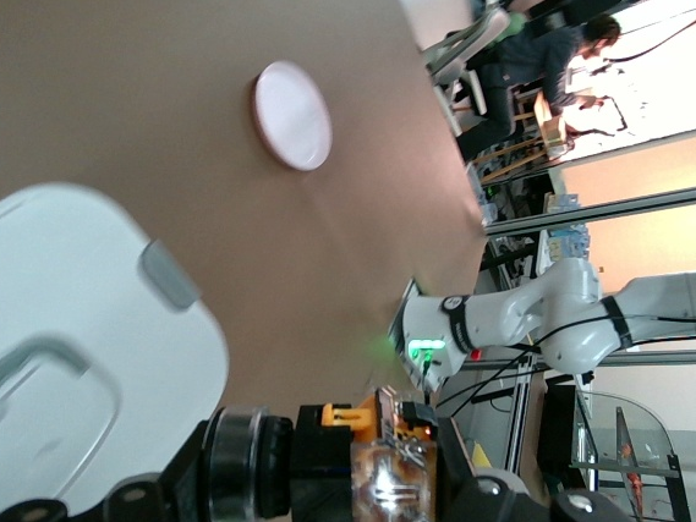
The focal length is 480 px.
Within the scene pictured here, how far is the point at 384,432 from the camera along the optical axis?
0.433ft

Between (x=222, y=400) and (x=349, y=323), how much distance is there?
1.090 feet

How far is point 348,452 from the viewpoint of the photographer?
12.7 cm

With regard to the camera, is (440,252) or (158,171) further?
(440,252)

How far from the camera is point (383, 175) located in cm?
110.7

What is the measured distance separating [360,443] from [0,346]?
318 mm

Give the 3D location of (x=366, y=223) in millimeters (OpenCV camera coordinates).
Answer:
(39, -80, 1003)

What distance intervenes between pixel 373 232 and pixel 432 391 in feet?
1.323

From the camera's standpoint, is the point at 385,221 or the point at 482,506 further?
the point at 385,221

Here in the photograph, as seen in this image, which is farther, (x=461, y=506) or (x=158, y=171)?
(x=158, y=171)

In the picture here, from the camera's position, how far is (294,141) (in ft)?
2.685

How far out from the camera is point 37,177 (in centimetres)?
45.8

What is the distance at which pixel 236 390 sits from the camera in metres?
0.631

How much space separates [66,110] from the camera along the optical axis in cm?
49.4

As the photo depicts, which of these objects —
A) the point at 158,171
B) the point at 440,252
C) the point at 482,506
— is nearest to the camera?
the point at 482,506

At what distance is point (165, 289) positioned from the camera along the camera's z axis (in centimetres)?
46.6

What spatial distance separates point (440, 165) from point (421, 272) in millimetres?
410

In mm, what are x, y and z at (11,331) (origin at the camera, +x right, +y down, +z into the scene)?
(-241, 51, 341)

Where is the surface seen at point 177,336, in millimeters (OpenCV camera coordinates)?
(-165, 73, 462)

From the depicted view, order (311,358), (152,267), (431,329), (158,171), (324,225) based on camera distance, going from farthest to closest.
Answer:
1. (431,329)
2. (324,225)
3. (311,358)
4. (158,171)
5. (152,267)

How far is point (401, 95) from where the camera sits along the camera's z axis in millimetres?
1277

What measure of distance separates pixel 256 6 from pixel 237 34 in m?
0.091

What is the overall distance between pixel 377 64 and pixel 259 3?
1.435 ft
